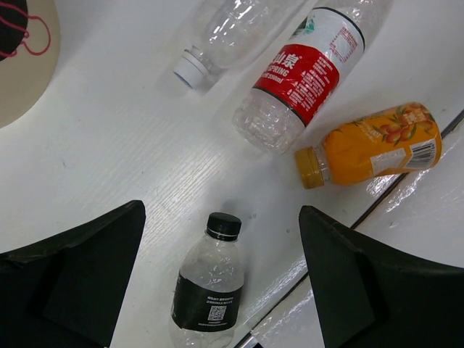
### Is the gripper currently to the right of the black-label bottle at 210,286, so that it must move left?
Yes.

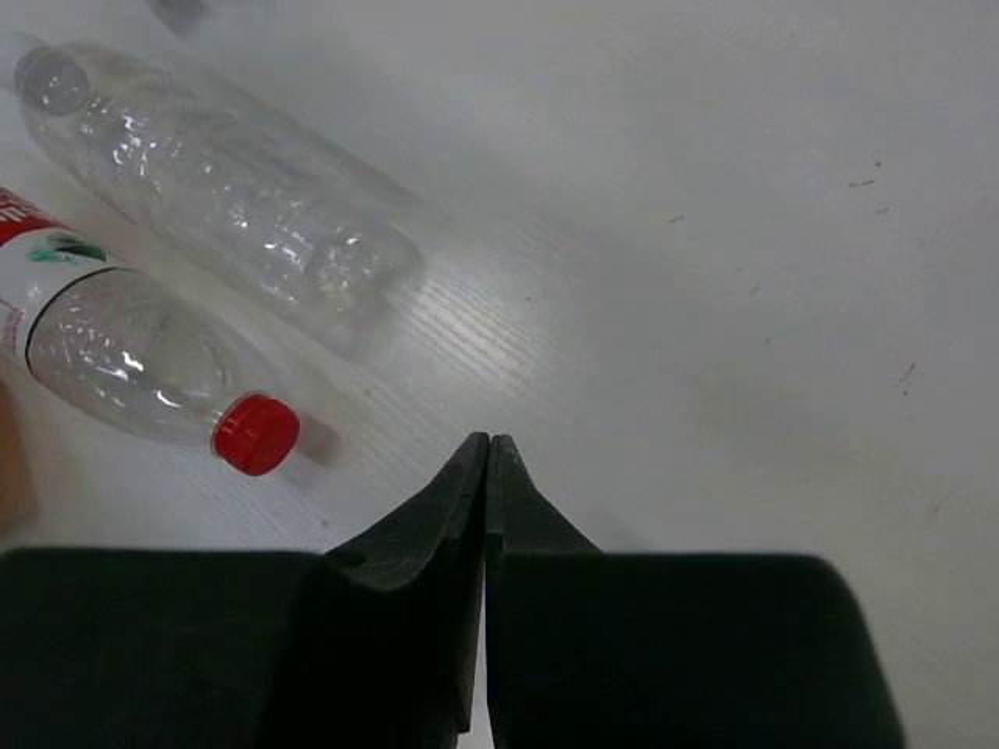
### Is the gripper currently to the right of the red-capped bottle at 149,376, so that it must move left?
Yes.

